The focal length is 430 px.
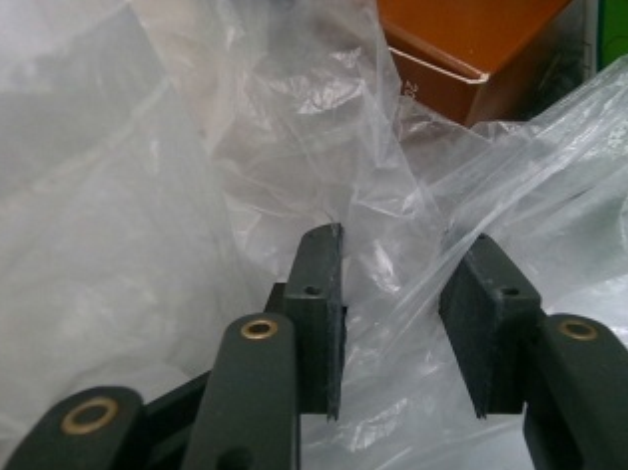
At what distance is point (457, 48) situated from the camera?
5.78 inches

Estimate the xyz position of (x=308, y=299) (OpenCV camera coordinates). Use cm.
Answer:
(-0.1, 1.2, 7.8)

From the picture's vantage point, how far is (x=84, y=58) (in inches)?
8.32

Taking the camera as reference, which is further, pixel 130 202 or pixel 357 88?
pixel 130 202

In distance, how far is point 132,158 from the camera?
0.637 ft

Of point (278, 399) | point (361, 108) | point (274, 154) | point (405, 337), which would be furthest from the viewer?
point (274, 154)

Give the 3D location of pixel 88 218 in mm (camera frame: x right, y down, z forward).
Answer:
(-91, -7, 183)

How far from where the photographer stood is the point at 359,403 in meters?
0.10

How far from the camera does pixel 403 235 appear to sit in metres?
0.11

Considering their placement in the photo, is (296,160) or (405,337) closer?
(405,337)

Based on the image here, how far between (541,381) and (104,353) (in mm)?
141

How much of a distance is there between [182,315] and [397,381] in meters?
0.09

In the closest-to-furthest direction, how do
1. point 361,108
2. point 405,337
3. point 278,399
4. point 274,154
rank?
point 278,399
point 405,337
point 361,108
point 274,154

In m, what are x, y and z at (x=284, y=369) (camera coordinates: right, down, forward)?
(-0.004, 0.020, 0.064)

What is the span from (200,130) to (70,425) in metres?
0.15

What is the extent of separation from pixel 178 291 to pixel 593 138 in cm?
14.7

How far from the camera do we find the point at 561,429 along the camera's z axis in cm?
6.3

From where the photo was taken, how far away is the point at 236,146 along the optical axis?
17.9cm

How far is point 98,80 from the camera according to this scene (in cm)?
21.0

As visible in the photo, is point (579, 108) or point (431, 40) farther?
point (431, 40)

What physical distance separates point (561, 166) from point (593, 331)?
0.05 meters

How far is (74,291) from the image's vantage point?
170 millimetres
